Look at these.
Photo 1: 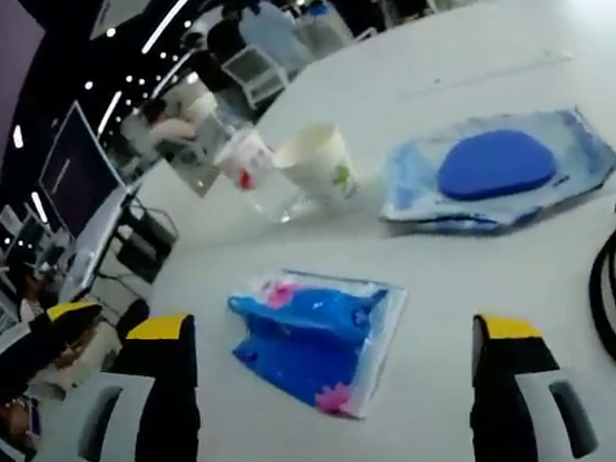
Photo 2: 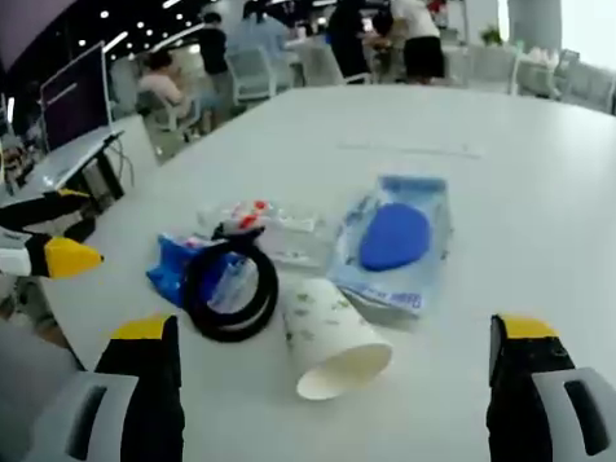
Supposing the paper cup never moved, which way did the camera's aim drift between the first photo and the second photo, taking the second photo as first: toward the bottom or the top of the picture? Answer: the bottom
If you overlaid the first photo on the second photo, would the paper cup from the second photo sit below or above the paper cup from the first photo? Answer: below
